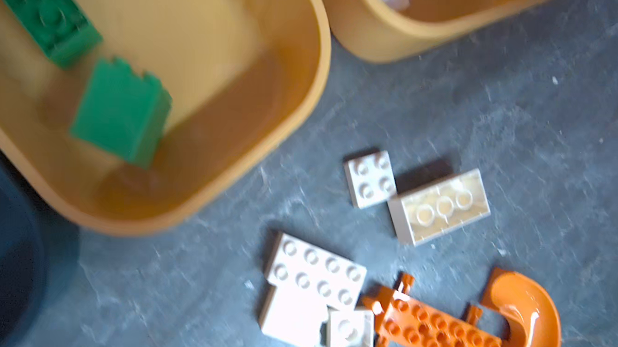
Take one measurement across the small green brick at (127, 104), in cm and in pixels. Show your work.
Real size ~ 3.8 cm
Opposite edges: (108, 151), (139, 76)
Size in pixels = sqrt((139 - 108)**2 + (151 - 76)**2) = 81 px
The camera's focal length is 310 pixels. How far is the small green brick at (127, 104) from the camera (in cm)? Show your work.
Distance = focal length * real size / size in pixels = 310 * 3.8 / 81 = 14.5 cm
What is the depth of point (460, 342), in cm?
23.1
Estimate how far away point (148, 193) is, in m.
0.20
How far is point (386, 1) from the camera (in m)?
0.21
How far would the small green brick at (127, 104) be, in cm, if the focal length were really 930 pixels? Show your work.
Distance = focal length * real size / size in pixels = 930 * 3.8 / 81 = 43.6 cm
